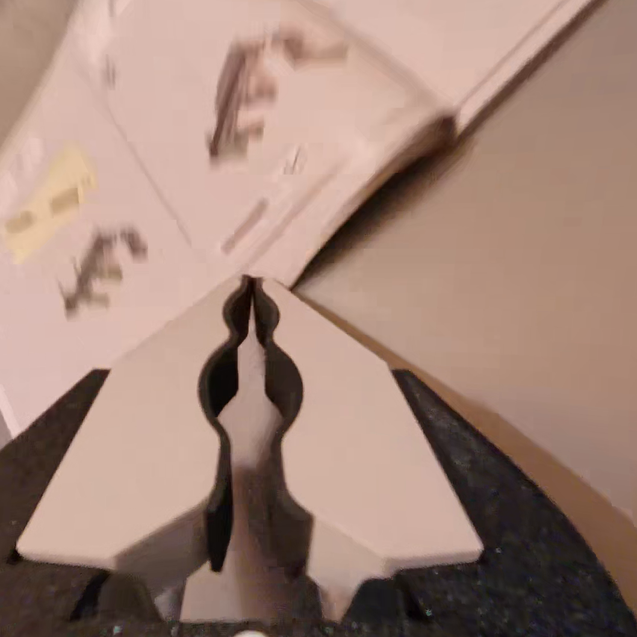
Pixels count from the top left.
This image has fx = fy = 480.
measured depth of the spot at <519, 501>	0.075 metres
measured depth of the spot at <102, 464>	0.072 metres
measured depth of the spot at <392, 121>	0.134 metres
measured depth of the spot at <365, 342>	0.144 metres
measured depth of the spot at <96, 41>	0.182 metres
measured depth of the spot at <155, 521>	0.065 metres
